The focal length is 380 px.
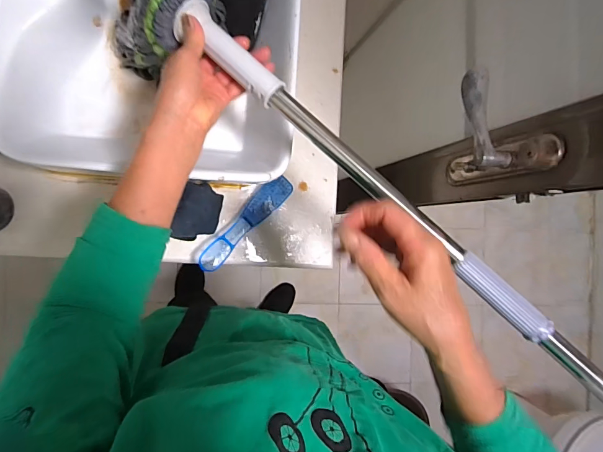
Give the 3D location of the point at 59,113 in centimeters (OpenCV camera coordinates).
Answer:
(-32.5, -15.2, 47.0)

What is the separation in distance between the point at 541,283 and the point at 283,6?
1530 mm

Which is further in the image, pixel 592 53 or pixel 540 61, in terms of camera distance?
pixel 540 61

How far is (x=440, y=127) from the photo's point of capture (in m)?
0.756

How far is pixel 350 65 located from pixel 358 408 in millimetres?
735

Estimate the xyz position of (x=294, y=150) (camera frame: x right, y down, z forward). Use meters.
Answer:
(-0.016, -0.122, 0.626)

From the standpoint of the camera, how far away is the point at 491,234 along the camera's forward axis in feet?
5.346

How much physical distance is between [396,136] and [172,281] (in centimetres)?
86.8

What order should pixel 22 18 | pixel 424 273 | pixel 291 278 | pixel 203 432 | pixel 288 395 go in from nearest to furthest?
pixel 203 432, pixel 288 395, pixel 424 273, pixel 22 18, pixel 291 278

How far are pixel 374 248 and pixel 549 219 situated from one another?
64.61 inches

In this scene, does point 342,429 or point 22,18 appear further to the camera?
point 22,18

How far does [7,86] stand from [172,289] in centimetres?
96.1

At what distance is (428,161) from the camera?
668mm

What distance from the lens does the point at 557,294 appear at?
1.625 meters

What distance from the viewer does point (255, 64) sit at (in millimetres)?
405

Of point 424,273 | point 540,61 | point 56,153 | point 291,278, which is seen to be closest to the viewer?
point 424,273

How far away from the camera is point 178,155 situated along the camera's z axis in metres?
0.379

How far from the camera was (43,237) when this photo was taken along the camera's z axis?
1.735ft

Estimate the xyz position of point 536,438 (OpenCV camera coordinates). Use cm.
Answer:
(19.2, 17.7, 35.3)

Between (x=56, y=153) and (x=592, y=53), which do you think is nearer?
(x=56, y=153)

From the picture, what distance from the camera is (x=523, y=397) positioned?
5.242 ft

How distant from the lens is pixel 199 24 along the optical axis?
398 millimetres

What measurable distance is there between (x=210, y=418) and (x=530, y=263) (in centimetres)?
167.4
